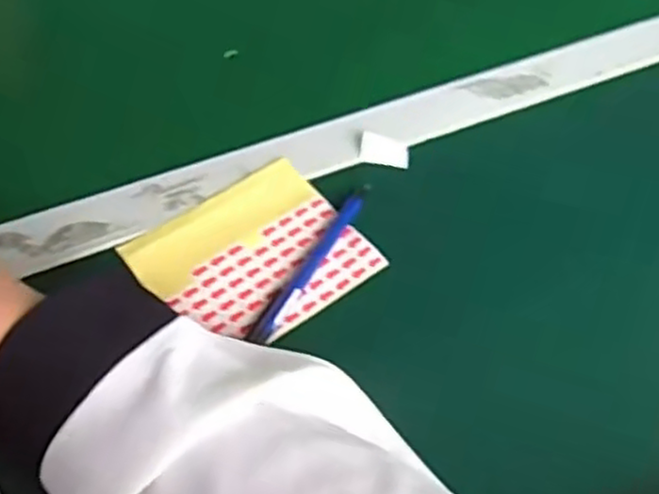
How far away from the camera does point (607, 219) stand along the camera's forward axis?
1.486ft

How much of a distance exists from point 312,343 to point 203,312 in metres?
0.083

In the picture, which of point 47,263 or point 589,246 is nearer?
point 47,263

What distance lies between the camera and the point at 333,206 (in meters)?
0.447

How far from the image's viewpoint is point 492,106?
0.501m

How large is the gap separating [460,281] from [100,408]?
0.254m

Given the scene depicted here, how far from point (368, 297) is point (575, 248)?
0.133 meters

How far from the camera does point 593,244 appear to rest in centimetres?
45.4

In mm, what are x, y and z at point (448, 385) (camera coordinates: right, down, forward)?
(75, 87, 458)

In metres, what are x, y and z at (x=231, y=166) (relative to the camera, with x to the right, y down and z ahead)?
(-0.062, -0.051, 0.459)

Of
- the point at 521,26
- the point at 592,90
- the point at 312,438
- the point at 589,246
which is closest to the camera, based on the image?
the point at 312,438

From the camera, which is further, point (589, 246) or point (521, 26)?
point (521, 26)

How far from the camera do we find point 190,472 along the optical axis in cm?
28.5

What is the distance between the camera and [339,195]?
453 millimetres

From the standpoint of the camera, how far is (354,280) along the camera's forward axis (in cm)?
41.6

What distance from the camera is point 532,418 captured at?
1.464 feet

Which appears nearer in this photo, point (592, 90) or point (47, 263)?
point (47, 263)

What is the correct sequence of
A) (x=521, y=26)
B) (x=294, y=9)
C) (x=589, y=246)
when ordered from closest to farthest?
(x=589, y=246)
(x=294, y=9)
(x=521, y=26)

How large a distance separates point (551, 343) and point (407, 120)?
170mm

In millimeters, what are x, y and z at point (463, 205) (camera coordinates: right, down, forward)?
(86, -27, 472)

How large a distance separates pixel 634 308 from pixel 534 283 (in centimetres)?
6.0

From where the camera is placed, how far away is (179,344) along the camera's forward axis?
0.320 meters

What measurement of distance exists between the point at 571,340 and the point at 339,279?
15.3cm
